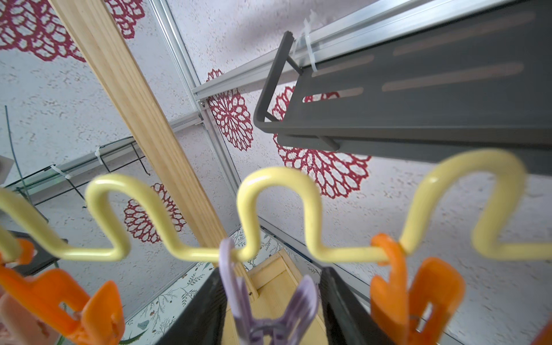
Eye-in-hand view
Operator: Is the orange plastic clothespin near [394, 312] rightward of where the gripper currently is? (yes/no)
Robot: yes
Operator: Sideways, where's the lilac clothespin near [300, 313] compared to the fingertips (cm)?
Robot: Estimate: 1.1 cm right.
